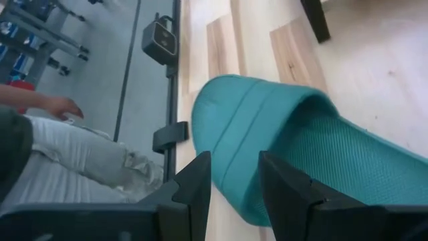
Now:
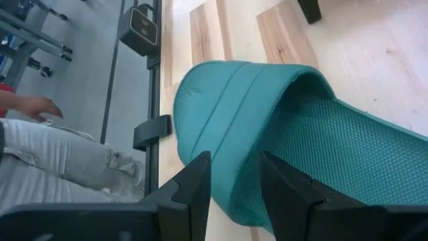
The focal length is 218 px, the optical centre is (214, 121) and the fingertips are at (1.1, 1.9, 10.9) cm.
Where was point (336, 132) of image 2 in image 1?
[339, 146]
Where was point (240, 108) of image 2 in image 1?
[253, 122]
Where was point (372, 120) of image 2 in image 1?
[371, 138]
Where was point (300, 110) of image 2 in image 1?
[308, 124]
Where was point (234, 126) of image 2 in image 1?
[248, 137]
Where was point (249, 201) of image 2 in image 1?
[259, 204]
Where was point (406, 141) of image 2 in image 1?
[401, 158]
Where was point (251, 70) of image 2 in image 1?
[264, 88]
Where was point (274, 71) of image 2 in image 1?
[285, 90]
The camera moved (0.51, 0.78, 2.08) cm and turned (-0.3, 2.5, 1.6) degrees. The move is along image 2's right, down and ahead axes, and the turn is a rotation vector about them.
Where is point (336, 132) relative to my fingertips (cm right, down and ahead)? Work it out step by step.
Match in image 1: (339, 146)
Lens distortion: small
Without the rotation = (339, 146) rotated by (0.3, -2.5, -1.6) degrees = (327, 141)
Disparity in x = 327 - 336 = -9 px, too small to triangulate
Estimated depth: about 13.1 cm
Right of the camera = (x - centre x) * depth / focal length = (336 - 214) * 13.1 / 218 = 7.3 cm
Down from the camera = (y - centre y) * depth / focal length = (132 - 121) * 13.1 / 218 = 0.7 cm
Offset = (right, down, depth) - fingertips = (7.3, 0.7, 13.1) - (1.1, 1.9, 10.9) = (6.2, -1.2, 2.2) cm
If I closed now, would that point be between the fingertips? no
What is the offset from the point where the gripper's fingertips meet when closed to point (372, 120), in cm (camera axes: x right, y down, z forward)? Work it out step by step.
Match in image 1: (371, 138)
Lens distortion: small
Without the rotation = (371, 138) rotated by (0.3, -2.5, -1.6) degrees = (357, 132)
Disparity in x = 357 - 372 = -15 px
Pixels from centre = 357 - 214 = 143 px
Depth = (focal length * move right - pixels from centre * move ahead) / disparity = (218 * 0.51 - 143 * 2.08) / (-15) = (111.18 - 297.44) / (-15) = -186.26 / (-15) = 12.4 cm
Right of the camera = (x - centre x) * depth / focal length = (372 - 214) * 12.4 / 218 = 9.0 cm
Down from the camera = (y - centre y) * depth / focal length = (120 - 121) * 12.4 / 218 = -0.1 cm
Offset = (right, down, depth) - fingertips = (9.0, -0.1, 12.4) - (1.1, 1.9, 10.9) = (7.9, -2.0, 1.5) cm
If I closed now, would that point be between the fingertips? no
